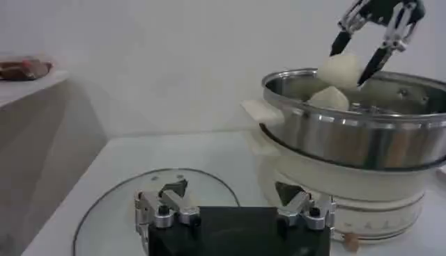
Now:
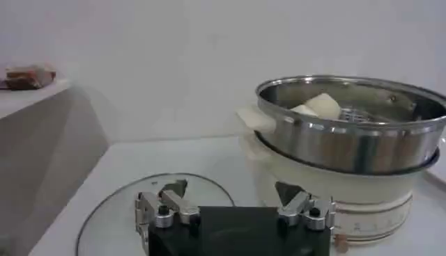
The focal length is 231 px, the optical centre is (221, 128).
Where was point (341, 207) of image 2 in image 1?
[352, 205]
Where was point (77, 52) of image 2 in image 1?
[74, 42]
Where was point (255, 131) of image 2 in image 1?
[260, 124]
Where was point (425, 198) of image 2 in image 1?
[435, 195]
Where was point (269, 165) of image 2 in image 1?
[275, 161]
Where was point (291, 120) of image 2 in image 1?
[300, 112]
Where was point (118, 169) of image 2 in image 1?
[117, 164]
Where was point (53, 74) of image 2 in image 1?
[49, 65]
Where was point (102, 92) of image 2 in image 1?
[101, 84]
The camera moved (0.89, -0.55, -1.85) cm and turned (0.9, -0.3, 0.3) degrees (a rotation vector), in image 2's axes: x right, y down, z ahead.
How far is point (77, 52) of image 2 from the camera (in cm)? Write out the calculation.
In image 1: (74, 42)
Lens distortion: small
With the camera's turn undone = (74, 42) rotated by (-0.9, 0.3, -0.3) degrees = (76, 47)
Disparity in y = 47 − 52 = -5 px, too small to triangulate
Depth by eye ≈ 61.9 cm
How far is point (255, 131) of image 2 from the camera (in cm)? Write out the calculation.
In image 1: (260, 124)
Lens distortion: small
With the camera's turn undone = (260, 124) rotated by (-0.9, 0.3, -0.3) degrees = (261, 127)
Disparity in x = 261 − 255 = 6 px, too small to triangulate
Depth by eye ≈ 41.7 cm
